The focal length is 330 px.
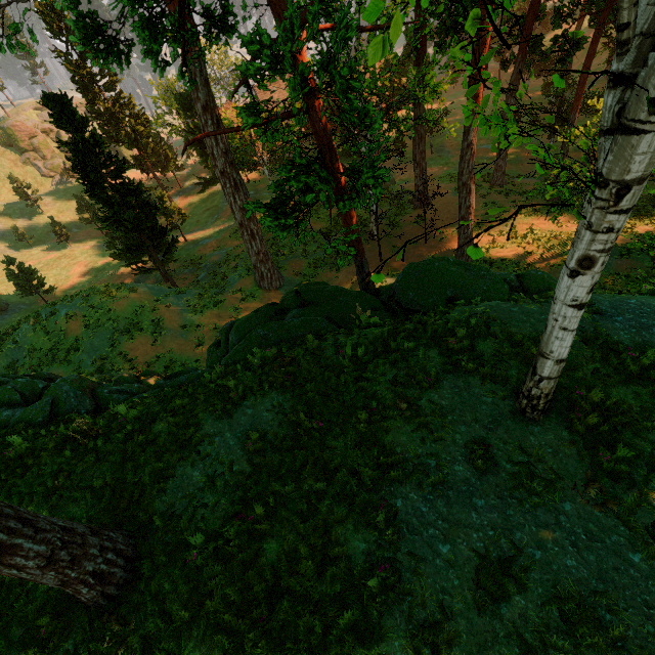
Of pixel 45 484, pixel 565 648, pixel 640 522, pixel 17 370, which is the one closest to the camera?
pixel 565 648

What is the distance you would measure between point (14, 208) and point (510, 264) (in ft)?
237

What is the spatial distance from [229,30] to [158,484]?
13.3 m

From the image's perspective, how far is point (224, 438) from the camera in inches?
284

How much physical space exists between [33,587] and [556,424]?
392 inches

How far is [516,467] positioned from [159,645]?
6.26 m

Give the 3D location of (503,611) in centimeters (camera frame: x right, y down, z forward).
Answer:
(242, 391, 451)

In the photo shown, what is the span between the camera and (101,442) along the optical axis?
779 centimetres

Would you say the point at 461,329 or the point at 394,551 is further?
the point at 461,329

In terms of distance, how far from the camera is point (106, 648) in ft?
16.5

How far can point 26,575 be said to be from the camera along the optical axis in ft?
14.7

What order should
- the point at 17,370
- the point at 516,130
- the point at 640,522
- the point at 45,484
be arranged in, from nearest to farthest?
the point at 516,130
the point at 640,522
the point at 45,484
the point at 17,370

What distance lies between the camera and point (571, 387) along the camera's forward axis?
20.9 ft

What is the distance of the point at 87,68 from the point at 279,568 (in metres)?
52.6

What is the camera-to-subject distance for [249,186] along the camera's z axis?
4947 centimetres

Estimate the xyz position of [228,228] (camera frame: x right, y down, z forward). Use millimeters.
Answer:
(-11261, -11261, 37344)

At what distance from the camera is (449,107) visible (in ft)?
174

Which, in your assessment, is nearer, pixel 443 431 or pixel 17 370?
pixel 443 431

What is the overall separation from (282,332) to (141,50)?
9.96m

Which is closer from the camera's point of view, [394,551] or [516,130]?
[516,130]

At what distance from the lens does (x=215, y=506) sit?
6215 millimetres

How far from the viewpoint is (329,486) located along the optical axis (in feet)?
19.6

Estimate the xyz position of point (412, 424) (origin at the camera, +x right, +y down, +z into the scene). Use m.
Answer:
(1.68, 1.90, 6.43)
